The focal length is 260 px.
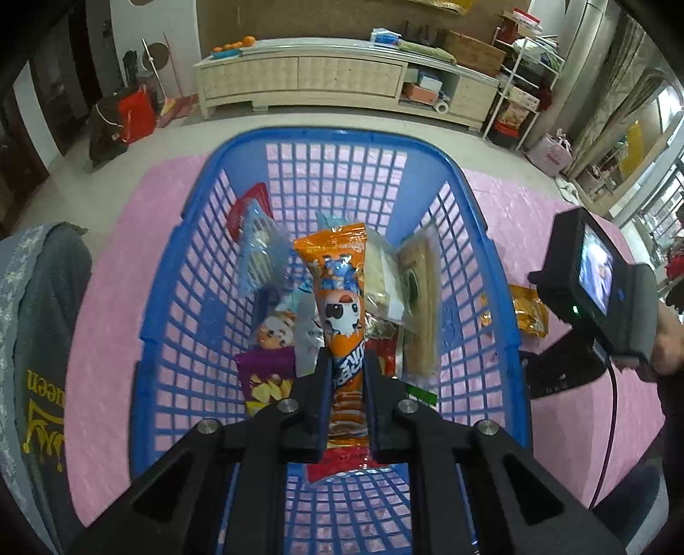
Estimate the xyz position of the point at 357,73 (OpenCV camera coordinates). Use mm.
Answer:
(58, -1091, 1010)

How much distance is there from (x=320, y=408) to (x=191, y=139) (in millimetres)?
1479

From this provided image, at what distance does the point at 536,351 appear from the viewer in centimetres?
23.7

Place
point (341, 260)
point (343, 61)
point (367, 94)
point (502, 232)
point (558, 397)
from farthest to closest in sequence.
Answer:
point (367, 94)
point (343, 61)
point (502, 232)
point (558, 397)
point (341, 260)

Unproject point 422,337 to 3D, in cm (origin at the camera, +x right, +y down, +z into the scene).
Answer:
(5.5, 3.7, 18.0)

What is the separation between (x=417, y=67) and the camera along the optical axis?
1.004 meters

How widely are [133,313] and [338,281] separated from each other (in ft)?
0.803

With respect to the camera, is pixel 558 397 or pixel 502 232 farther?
pixel 502 232

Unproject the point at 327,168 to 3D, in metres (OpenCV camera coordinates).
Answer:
(-0.015, -0.090, 0.186)

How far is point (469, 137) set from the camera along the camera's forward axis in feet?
4.165

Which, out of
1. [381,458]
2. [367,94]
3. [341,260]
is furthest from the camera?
[367,94]

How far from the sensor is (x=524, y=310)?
0.244m

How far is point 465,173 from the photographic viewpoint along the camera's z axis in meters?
0.365

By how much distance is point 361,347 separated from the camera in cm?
11.2

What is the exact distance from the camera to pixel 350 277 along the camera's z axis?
11.3 cm

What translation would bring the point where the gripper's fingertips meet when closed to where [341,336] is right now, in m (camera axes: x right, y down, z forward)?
(-0.002, -0.014, -0.022)

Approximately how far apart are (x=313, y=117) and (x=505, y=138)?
3.870 ft

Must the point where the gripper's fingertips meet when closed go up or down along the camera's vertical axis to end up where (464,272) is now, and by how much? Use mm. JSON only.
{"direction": "up", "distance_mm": 44}

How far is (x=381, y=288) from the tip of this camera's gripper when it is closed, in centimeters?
6.2

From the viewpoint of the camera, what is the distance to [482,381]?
12.9 cm

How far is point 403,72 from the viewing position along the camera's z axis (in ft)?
3.280

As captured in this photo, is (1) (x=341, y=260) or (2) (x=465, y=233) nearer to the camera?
(1) (x=341, y=260)

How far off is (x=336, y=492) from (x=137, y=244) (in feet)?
1.121

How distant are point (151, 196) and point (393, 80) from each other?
4.372 ft

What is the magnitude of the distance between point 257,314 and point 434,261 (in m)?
0.143

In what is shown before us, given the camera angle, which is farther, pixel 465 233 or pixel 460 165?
pixel 460 165

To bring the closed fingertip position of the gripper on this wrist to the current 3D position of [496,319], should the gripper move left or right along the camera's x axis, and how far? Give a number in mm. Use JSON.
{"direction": "right", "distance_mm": 83}
